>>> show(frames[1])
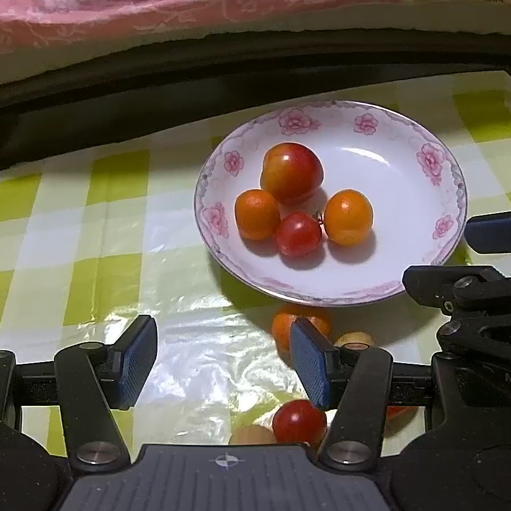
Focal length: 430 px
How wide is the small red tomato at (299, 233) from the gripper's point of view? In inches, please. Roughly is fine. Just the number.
1
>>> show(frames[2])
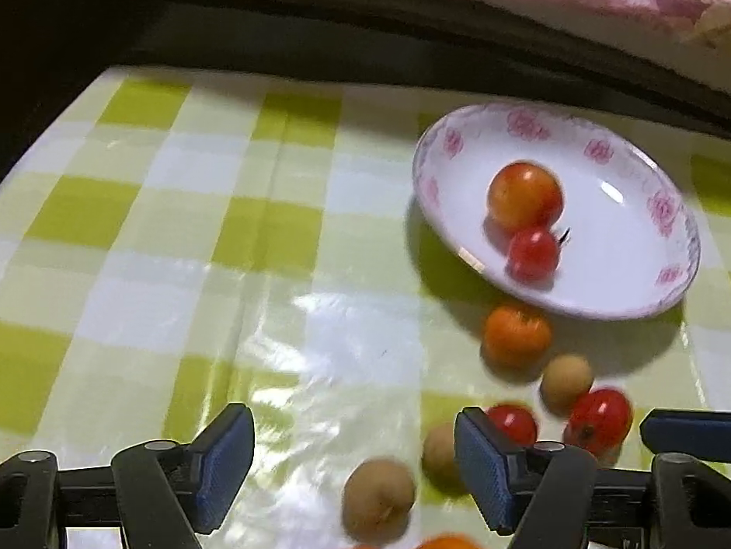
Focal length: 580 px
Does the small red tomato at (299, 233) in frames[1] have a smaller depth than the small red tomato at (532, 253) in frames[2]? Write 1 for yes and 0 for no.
1
